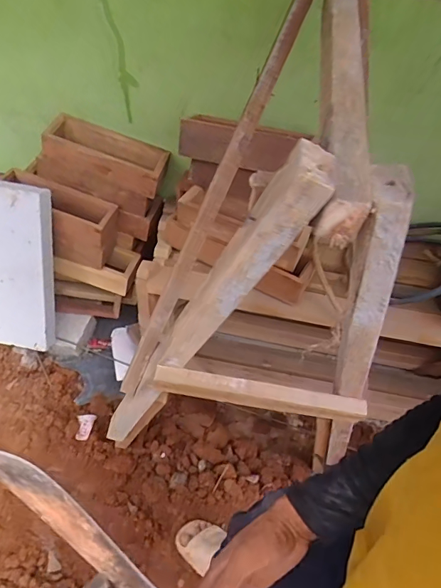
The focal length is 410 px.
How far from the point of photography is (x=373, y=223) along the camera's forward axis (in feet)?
1.62

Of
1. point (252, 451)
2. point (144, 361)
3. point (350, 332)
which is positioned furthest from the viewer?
point (252, 451)

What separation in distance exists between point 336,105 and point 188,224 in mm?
840

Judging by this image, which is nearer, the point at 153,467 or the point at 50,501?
the point at 50,501

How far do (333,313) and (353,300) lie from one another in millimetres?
747

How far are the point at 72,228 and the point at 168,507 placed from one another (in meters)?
0.97

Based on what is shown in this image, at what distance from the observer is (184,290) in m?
1.44

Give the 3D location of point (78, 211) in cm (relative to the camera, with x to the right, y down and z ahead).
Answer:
(-52.2, -30.5, 150.8)

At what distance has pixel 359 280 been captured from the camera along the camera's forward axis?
1.889 ft

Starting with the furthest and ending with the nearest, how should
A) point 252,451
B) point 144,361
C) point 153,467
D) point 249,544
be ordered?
point 252,451 > point 153,467 > point 144,361 > point 249,544

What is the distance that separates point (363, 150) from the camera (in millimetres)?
515

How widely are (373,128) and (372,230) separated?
2.800ft

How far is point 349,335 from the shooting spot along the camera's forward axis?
26.85 inches

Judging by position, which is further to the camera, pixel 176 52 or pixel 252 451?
pixel 252 451

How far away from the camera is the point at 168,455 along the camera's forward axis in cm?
143.1

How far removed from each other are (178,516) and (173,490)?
7.9cm

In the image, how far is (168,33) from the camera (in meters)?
1.14

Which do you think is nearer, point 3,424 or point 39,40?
point 39,40

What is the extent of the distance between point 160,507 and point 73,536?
1055 mm

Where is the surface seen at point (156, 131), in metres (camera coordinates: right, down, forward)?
(-0.228, -0.576, 1.454)

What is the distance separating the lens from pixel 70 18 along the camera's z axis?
1.16 metres

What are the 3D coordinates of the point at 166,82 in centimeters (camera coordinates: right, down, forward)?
(-17.2, -66.6, 129.6)

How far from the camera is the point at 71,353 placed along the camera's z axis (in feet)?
5.30
